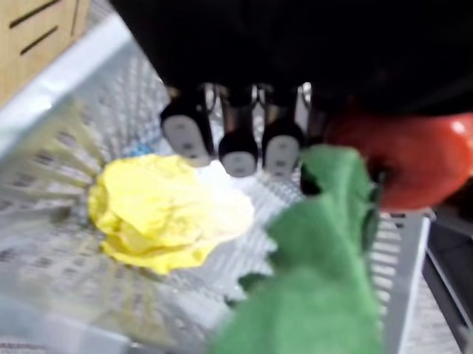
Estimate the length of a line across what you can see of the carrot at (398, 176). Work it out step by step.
Real span ≈ 3.6 cm
Opposite edges: (398, 212), (400, 117)
Span in pixels = √((400 − 398)² + (212 − 117)²) = 95 px
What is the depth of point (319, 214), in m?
0.065
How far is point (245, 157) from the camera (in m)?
0.102
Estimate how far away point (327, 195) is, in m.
0.066
